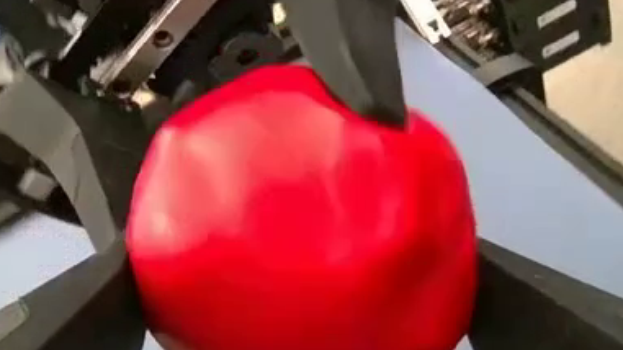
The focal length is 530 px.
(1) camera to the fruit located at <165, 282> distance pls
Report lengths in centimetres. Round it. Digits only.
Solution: 8
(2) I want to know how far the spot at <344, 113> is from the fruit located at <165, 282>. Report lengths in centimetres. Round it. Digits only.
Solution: 4
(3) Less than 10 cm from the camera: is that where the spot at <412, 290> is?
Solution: Yes.
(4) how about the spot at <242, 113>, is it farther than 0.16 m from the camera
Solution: No.
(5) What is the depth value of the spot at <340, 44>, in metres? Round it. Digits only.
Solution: 0.10
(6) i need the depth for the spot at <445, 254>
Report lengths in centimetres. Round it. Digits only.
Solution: 9
